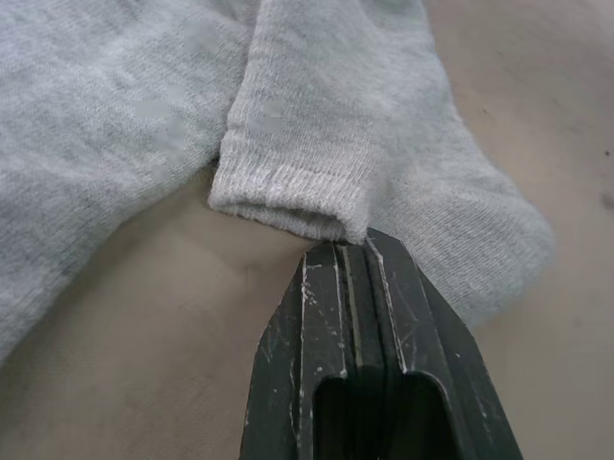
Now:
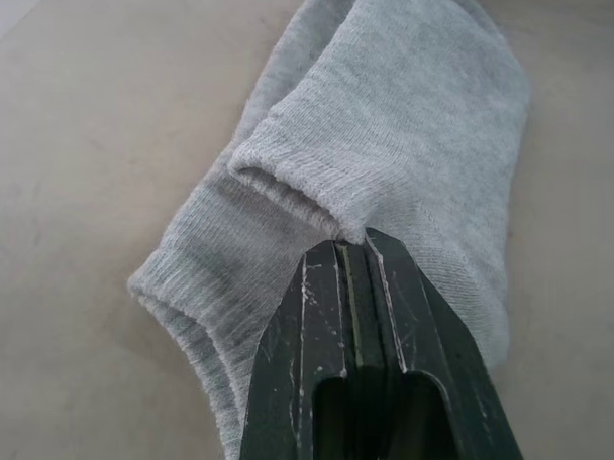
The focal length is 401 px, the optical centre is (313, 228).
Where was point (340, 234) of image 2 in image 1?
moved
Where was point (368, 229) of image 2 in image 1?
moved
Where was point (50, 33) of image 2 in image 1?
out of view
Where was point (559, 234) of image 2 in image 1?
hidden
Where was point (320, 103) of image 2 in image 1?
moved
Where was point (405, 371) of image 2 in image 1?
on the gripper
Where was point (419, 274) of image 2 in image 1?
on the gripper
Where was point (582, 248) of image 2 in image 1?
hidden
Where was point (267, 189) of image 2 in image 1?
moved
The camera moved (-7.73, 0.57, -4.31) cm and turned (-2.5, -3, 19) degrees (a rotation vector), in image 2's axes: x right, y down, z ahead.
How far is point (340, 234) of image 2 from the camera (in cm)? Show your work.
Same point in image 1: it moved, so can't triangulate
Depth by eye ≈ 9.3 cm
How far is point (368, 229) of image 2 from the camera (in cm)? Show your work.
Same point in image 1: it moved, so can't triangulate
Depth by eye ≈ 9.6 cm
